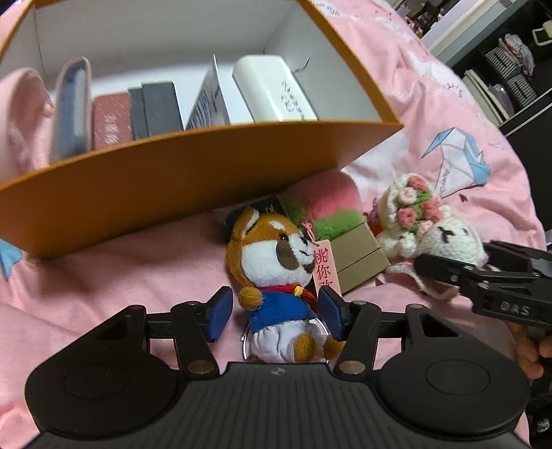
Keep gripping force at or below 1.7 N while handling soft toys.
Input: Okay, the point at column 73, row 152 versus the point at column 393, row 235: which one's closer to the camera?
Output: The point at column 73, row 152.
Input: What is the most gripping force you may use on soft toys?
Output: 1.7 N
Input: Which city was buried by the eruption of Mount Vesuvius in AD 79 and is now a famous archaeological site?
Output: Pompeii was buried by that eruption.
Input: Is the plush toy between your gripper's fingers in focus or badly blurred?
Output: It is in reasonably clear focus, with its face and clothing easy to make out.
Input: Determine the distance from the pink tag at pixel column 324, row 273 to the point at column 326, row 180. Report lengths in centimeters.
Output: 8 centimetres.
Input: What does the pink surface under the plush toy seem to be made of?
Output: It seems to be a soft, wrinkled fabric, like a sheet or blanket.
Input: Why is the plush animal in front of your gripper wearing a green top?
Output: Its top is blue, not green.
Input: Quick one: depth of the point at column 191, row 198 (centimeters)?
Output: 17 centimetres.
